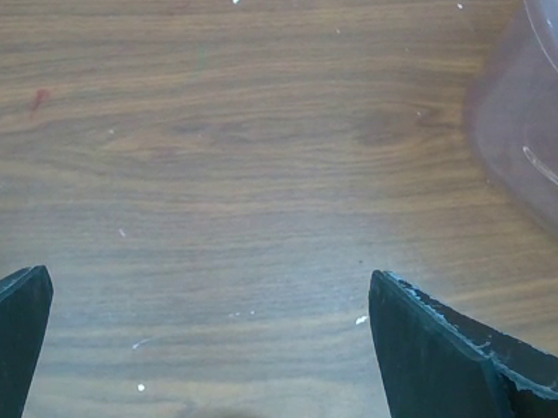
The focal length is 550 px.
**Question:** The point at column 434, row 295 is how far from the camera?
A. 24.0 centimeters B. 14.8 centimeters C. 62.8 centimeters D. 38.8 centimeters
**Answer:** D

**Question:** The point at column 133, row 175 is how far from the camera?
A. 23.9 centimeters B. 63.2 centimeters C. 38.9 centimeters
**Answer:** C

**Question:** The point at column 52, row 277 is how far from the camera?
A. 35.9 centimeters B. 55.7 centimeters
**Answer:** A

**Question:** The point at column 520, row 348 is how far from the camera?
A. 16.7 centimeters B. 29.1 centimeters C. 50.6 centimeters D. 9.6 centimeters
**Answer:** D

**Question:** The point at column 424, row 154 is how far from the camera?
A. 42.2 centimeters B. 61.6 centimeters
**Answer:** A

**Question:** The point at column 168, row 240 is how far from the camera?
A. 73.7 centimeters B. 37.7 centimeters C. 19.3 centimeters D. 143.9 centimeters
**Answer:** B

